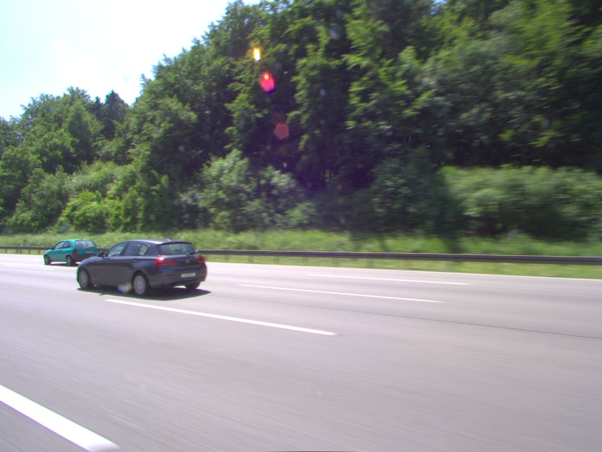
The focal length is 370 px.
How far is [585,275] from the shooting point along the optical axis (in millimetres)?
14589

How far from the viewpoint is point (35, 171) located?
201ft

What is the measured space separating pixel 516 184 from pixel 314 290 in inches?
593

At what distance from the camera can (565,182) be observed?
19.2 metres

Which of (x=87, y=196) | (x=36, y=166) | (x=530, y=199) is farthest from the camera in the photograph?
(x=36, y=166)

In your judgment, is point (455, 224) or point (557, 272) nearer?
point (557, 272)

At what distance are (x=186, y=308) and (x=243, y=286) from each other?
3.59 m

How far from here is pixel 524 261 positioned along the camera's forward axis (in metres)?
15.0

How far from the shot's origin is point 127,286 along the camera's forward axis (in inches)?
383

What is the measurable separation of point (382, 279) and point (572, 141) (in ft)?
72.2

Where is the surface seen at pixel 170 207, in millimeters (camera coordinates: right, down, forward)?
(-12501, -1724, 35905)

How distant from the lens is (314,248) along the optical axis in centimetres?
2442

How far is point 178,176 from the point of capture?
37.6 m

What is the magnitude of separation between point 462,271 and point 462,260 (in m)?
0.67

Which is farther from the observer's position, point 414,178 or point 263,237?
point 263,237

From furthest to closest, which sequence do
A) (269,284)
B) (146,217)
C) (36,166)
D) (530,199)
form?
(36,166)
(146,217)
(530,199)
(269,284)

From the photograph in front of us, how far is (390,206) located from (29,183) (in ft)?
202

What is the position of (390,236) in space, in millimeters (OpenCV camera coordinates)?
(5720, 629, 23400)

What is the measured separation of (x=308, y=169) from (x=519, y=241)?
1709 cm

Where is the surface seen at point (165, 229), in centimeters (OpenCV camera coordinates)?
(-1296, 29, 3581)

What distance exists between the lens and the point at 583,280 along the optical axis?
13.1 metres

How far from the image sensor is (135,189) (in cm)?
4014

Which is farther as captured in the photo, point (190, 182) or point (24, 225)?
point (24, 225)
